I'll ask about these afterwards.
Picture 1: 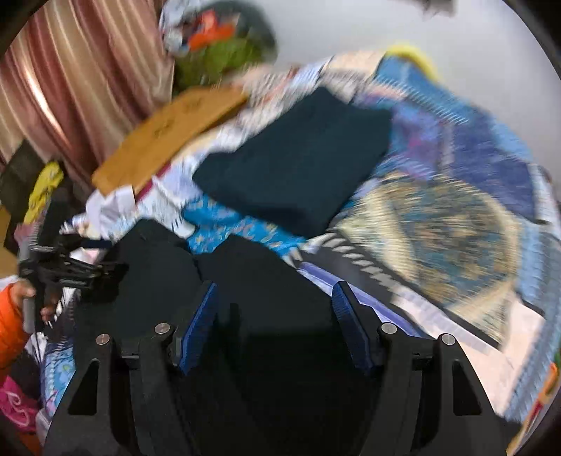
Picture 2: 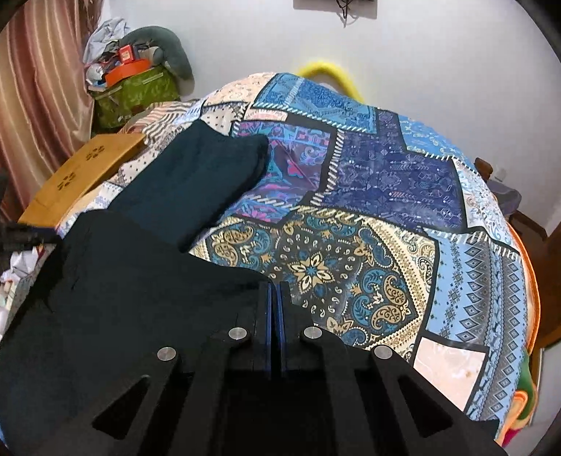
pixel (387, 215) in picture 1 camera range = 19.8 cm
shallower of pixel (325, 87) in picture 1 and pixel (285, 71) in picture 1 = pixel (325, 87) in picture 1
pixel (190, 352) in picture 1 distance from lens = 6.6 cm
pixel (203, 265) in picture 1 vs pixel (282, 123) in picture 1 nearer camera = pixel (203, 265) in picture 1
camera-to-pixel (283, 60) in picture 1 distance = 118.3 cm
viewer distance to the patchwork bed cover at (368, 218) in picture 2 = 22.7 cm
